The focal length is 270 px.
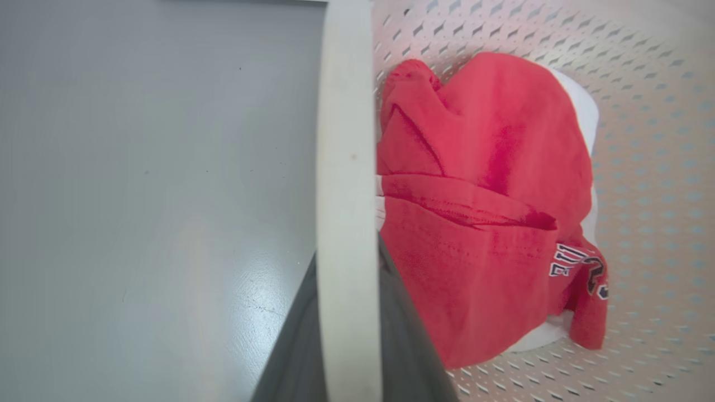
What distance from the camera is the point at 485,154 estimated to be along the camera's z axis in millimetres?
171
